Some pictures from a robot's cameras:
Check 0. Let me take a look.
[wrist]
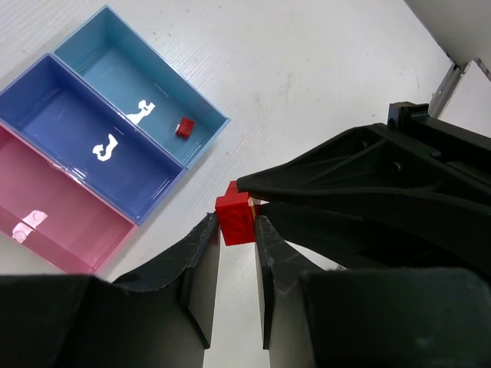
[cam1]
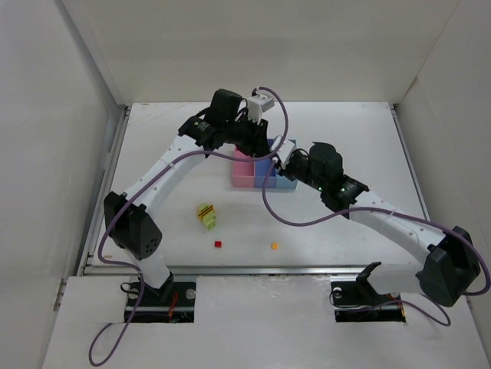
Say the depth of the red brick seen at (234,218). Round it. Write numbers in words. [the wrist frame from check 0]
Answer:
six inches
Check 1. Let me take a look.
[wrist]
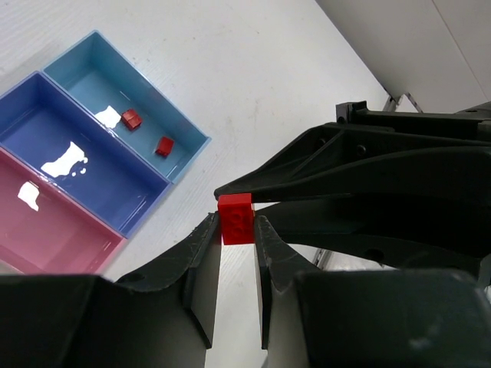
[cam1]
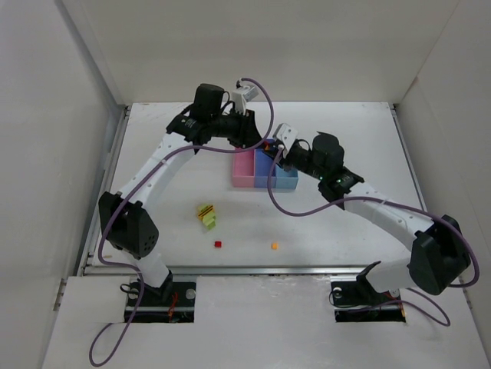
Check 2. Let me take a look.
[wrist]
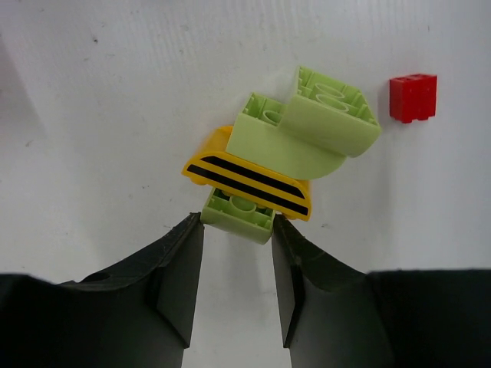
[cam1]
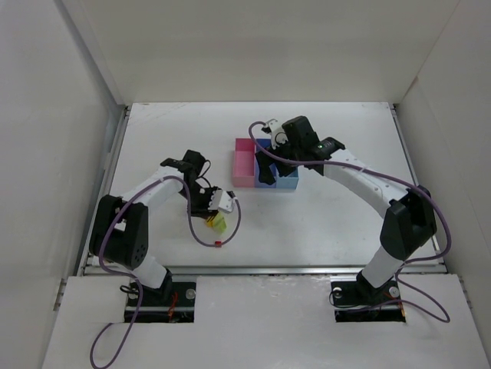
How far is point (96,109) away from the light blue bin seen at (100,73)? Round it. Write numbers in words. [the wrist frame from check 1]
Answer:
two inches
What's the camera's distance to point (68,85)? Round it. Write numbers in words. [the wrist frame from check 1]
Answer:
fourteen inches
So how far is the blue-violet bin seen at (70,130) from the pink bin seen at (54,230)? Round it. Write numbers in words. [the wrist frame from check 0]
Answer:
four inches
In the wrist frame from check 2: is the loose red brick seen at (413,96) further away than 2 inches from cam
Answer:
yes
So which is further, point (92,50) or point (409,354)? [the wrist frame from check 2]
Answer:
point (92,50)
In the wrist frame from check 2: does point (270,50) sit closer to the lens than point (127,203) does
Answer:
yes
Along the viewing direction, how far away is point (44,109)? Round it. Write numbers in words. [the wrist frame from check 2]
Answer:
six inches
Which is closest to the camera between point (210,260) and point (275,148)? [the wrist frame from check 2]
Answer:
point (275,148)
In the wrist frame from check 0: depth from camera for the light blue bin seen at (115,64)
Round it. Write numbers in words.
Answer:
fourteen inches
